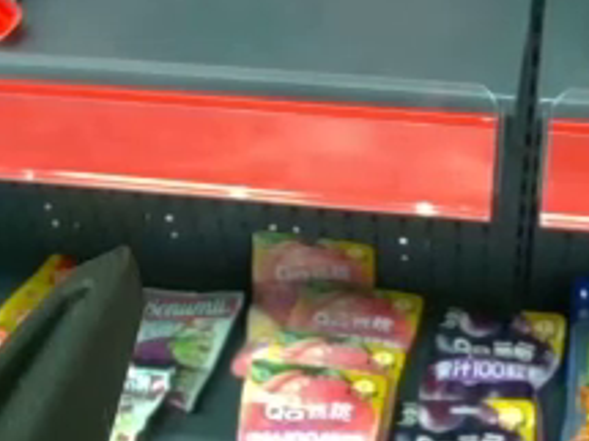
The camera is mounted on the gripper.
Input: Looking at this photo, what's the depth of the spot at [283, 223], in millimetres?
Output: The spot at [283, 223] appears at a camera distance of 806 mm.
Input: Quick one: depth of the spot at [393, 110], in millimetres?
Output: The spot at [393, 110] sits 346 mm from the camera.
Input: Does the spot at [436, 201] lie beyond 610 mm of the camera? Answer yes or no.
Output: No.
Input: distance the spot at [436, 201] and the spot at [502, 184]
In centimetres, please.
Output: In the real scene, the spot at [436, 201] and the spot at [502, 184] are separated by 2.6 cm, point to point.
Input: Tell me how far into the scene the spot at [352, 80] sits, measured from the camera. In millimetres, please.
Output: The spot at [352, 80] appears at a camera distance of 355 mm.
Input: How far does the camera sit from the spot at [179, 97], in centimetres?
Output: From the viewpoint of this photo, the spot at [179, 97] is 37.0 cm away.
